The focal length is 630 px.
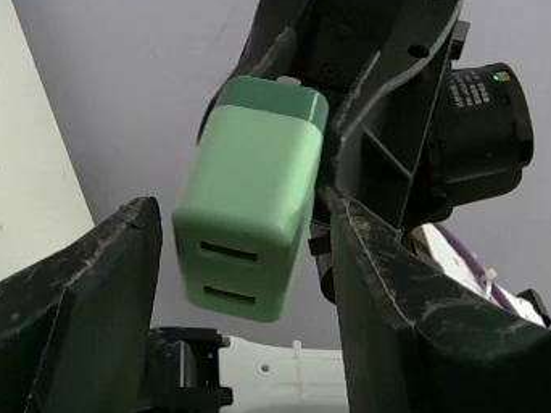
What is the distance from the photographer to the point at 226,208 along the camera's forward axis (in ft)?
0.428

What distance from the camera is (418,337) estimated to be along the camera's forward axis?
0.228 ft

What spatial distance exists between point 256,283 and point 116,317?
0.129 ft

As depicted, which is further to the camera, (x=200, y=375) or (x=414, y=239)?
(x=200, y=375)

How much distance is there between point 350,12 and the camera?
24.6 cm

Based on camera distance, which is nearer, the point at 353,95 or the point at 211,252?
the point at 211,252

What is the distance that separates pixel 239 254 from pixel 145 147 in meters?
0.627

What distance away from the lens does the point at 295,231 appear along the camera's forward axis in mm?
135

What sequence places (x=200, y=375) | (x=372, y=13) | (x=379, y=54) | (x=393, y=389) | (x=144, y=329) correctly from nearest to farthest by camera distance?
1. (x=393, y=389)
2. (x=144, y=329)
3. (x=379, y=54)
4. (x=372, y=13)
5. (x=200, y=375)

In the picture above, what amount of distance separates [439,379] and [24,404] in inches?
1.78

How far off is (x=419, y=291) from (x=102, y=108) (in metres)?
0.684

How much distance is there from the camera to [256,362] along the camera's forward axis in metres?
0.507

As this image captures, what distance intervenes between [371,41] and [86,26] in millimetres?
533

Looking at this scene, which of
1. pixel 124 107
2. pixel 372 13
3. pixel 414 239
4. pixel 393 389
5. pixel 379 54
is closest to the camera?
pixel 393 389

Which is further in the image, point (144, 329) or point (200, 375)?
point (200, 375)

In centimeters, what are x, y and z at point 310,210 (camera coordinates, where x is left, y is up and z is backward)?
(-0.8, -0.1, -15.2)

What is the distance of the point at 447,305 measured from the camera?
0.085 meters

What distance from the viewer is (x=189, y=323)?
83.2 cm

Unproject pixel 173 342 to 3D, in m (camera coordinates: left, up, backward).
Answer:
(0.078, -0.103, -0.494)

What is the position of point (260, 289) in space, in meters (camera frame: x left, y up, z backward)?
(0.003, -0.018, -0.145)

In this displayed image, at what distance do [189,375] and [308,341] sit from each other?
38.4 cm

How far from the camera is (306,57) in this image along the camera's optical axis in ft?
0.800

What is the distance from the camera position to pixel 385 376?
0.082 m
